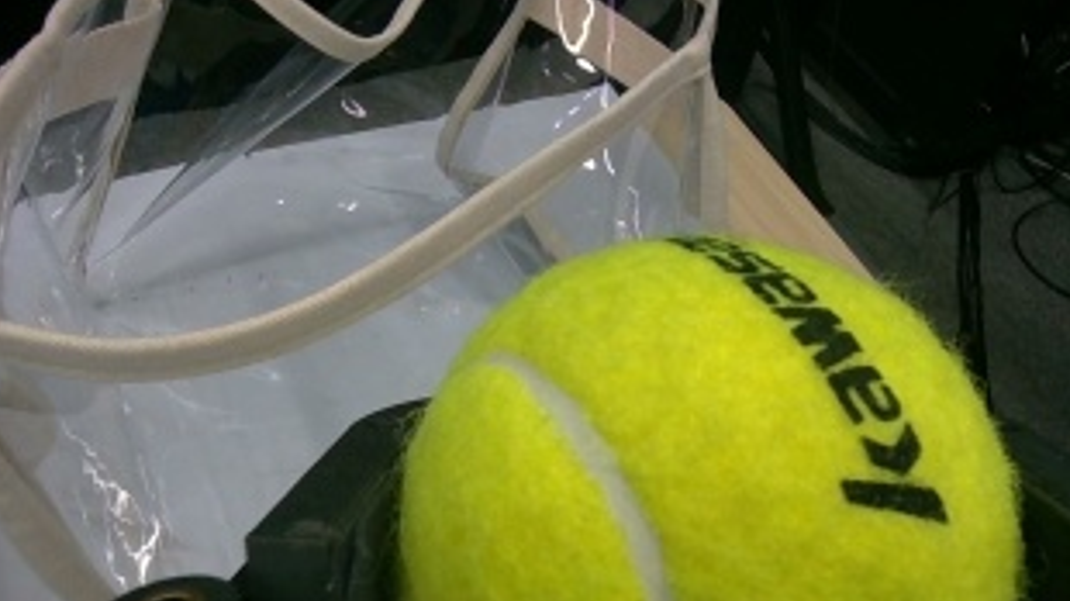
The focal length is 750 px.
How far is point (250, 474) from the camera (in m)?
0.34
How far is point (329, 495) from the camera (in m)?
0.08
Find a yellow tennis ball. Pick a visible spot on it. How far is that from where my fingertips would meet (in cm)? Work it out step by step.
Where the fingertips would meet: at (679, 450), depth ~ 11.2 cm
Yellow tennis ball: at (709, 530), depth ~ 5.8 cm
Forward = object depth - fingertip depth = 5.8 - 11.2 = -5.4 cm
Right of the fingertips ~ -0.2 cm
Down from the fingertips ~ 0.3 cm
Distance = sqrt(forward**2 + right**2 + down**2) = sqrt((-5.4)**2 + (-0.2)**2 + 0.3**2) = 5.4 cm
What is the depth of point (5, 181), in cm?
16.8
